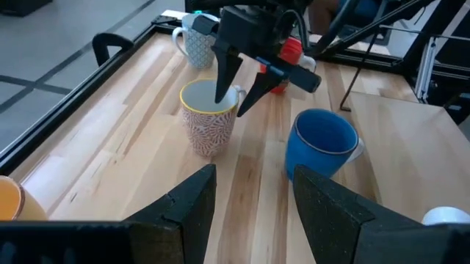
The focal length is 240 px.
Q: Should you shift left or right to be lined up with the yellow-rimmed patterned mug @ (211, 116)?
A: left
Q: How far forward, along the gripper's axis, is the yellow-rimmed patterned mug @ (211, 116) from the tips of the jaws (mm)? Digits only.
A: 215
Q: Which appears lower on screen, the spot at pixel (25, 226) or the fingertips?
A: the spot at pixel (25, 226)
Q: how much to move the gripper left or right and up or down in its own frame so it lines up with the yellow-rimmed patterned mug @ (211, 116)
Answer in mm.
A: left by 45, down by 32
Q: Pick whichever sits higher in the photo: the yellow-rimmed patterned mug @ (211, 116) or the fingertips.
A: the yellow-rimmed patterned mug @ (211, 116)
